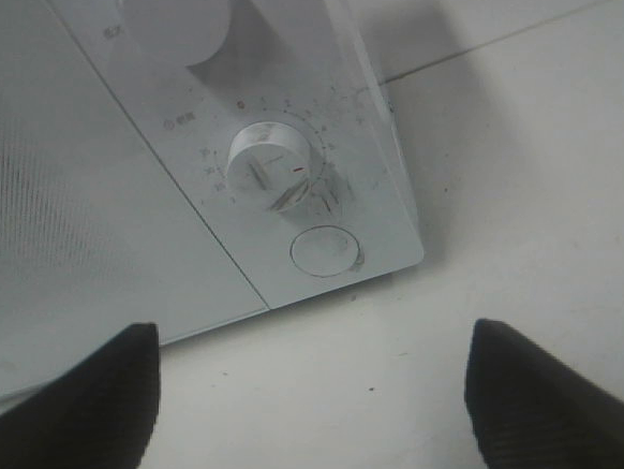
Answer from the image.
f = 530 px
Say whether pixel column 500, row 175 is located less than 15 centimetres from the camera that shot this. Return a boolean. False
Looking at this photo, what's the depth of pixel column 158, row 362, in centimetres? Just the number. 12.2
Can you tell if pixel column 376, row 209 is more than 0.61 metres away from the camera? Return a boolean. False
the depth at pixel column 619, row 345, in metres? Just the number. 0.227
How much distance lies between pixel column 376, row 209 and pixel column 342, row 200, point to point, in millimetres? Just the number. 18
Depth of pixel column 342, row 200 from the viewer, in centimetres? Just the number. 25.4
